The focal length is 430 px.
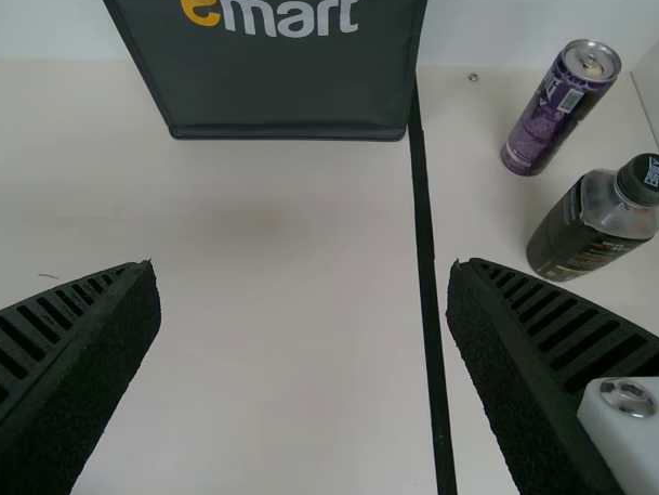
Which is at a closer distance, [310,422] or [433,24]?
[310,422]

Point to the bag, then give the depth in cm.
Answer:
[280,88], 44.5 cm

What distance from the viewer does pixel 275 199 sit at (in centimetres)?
49.5

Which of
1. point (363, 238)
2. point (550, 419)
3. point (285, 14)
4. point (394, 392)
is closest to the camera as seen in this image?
point (550, 419)

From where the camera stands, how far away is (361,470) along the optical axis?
38.1 cm

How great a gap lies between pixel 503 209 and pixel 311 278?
23.9cm

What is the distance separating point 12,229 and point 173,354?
24.7cm

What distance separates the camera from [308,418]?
398 mm

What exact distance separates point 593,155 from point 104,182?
602mm

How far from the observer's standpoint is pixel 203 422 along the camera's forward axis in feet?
1.301

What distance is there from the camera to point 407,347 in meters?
0.426

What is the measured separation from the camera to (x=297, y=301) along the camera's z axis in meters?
0.445

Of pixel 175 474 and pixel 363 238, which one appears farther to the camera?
pixel 363 238

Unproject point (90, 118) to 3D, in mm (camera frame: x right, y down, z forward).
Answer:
(-307, -166, 544)

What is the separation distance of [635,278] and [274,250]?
0.398 m

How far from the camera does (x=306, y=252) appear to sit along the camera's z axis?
1.536 feet

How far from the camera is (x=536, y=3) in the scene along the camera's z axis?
504 millimetres

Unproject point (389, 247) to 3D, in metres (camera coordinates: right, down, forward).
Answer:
(0.066, 0.000, 0.471)
